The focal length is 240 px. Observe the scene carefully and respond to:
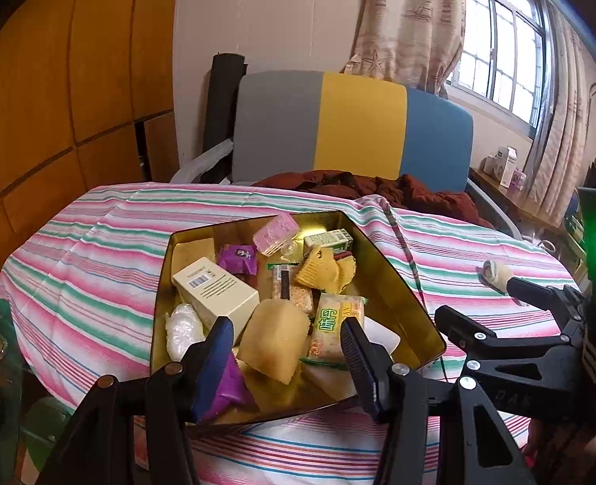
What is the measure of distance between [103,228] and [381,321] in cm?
57.2

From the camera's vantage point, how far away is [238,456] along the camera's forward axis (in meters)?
0.145

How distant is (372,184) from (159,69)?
1288mm

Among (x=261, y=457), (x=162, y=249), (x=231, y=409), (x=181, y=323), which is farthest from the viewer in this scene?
(x=162, y=249)

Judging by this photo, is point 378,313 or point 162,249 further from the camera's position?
point 162,249

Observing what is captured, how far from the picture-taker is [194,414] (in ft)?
0.189

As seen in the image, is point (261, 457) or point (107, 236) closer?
point (261, 457)

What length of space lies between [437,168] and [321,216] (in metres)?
0.876

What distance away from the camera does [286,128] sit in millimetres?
979

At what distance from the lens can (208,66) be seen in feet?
3.429

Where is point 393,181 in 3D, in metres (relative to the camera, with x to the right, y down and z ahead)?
(0.396, -0.255, 0.928)

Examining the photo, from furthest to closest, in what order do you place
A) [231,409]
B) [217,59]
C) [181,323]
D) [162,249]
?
[217,59] > [162,249] > [181,323] > [231,409]

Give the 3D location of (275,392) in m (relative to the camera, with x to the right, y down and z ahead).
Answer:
(-0.021, 0.148, 0.206)

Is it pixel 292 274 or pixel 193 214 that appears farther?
pixel 193 214

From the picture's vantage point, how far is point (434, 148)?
3.007ft

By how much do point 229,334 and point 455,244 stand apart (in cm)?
51.9

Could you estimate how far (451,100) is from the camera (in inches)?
39.54

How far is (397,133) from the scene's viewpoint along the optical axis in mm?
918

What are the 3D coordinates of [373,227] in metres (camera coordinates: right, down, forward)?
(0.149, -0.031, 0.459)

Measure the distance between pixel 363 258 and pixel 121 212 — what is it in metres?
0.543

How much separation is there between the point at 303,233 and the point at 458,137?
3.358 feet

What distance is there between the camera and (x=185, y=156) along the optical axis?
55.06 inches

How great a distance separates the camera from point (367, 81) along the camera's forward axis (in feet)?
2.853
